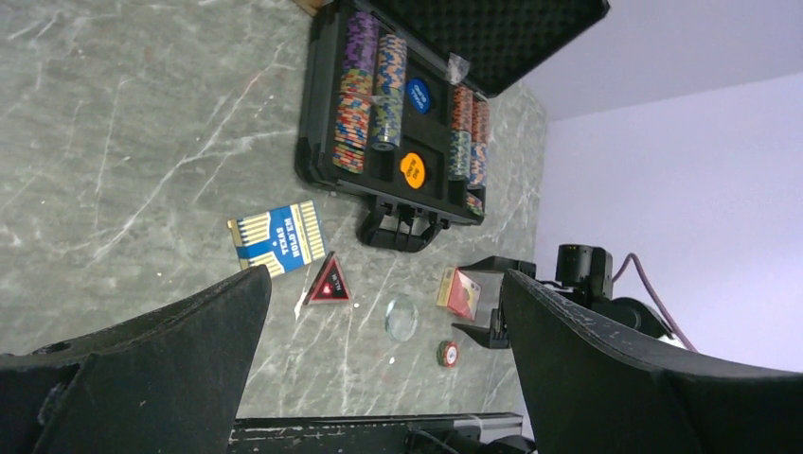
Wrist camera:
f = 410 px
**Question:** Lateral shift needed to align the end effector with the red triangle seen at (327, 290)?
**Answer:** left by 8.0 centimetres

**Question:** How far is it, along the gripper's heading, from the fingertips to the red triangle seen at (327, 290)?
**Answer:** approximately 16.2 centimetres

